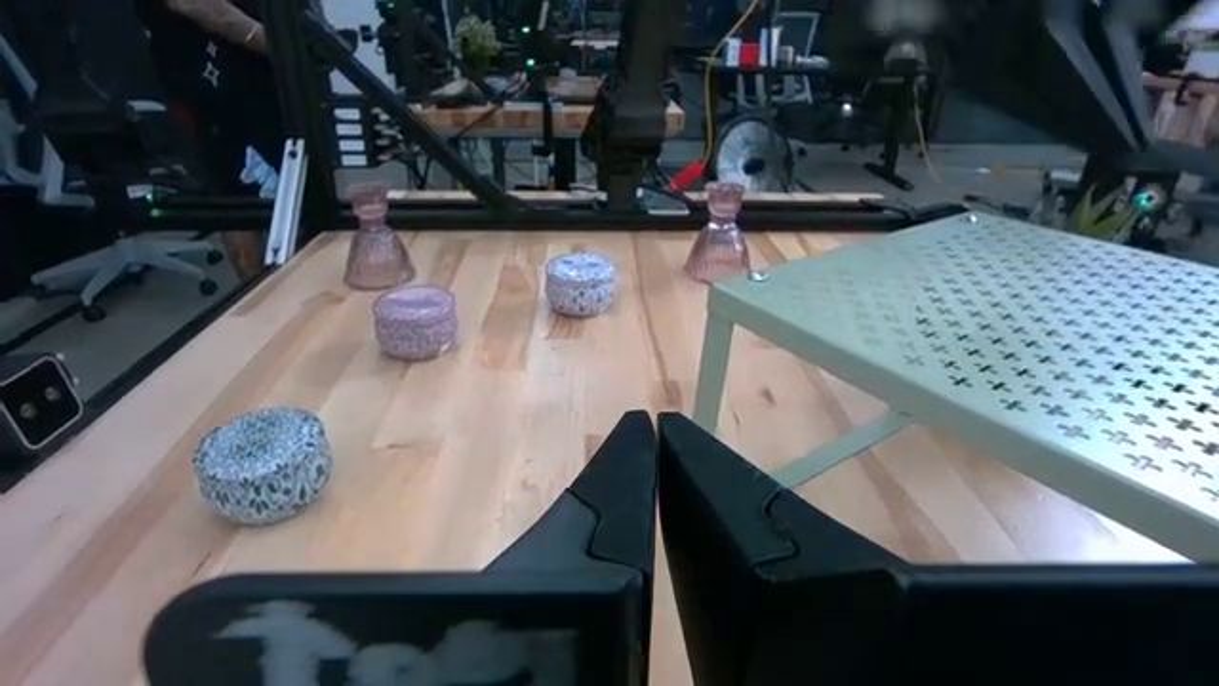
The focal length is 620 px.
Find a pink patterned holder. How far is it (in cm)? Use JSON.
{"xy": [717, 260], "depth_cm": 61.8}
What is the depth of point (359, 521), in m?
0.325
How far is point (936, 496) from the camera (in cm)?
35.0
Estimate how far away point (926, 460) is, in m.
0.378
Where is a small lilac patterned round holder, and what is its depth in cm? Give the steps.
Location: (581, 277)
Endpoints: (545, 283), (614, 283)
Apparent size = 614 - 545 = 69 px
Physical size ≈ 5.9 cm
Distance from the camera = focal length * physical size / apparent size = 620 * 5.9 / 69 = 53.0 cm
